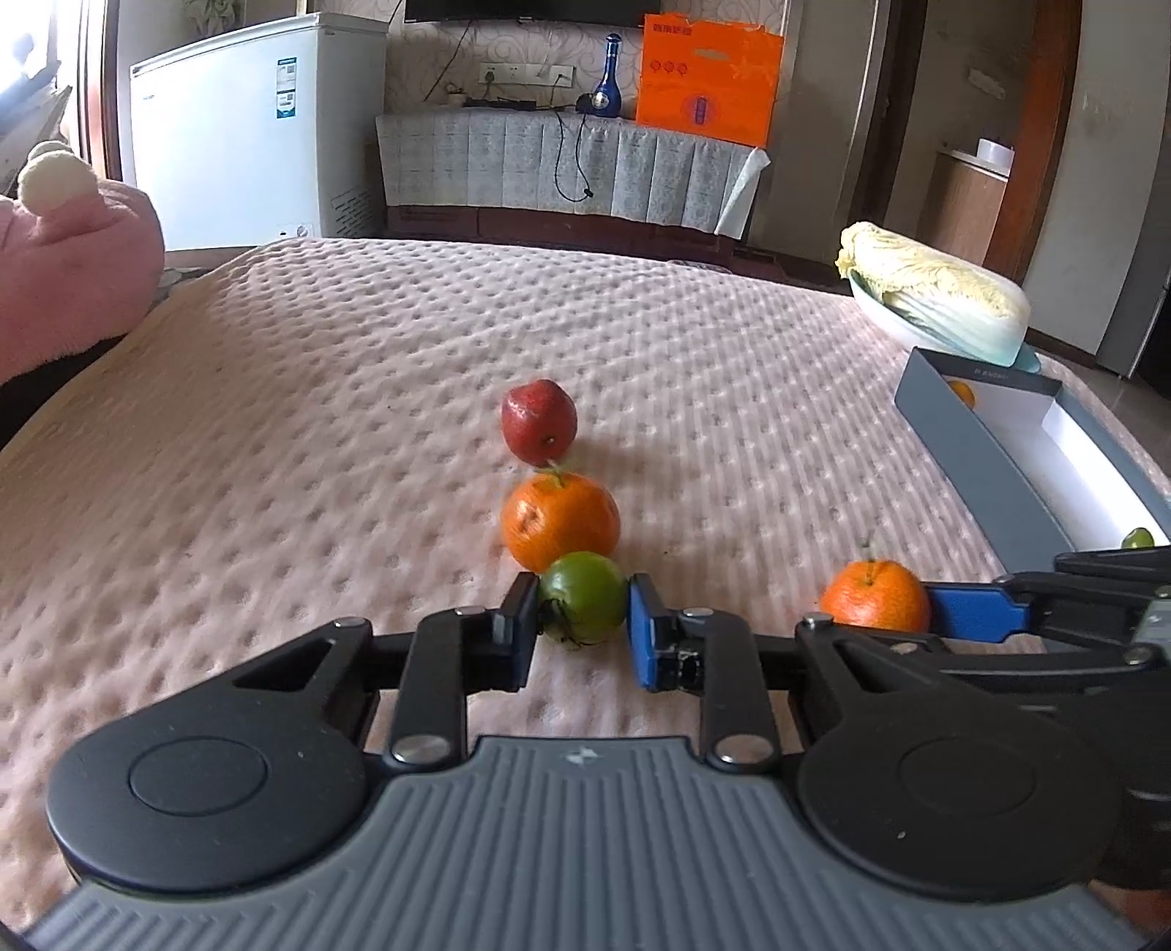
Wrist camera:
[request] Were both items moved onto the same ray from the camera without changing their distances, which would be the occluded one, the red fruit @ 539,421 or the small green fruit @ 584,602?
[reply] The red fruit
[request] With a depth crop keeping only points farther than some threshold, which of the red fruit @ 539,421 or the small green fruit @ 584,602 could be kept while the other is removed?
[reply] The red fruit
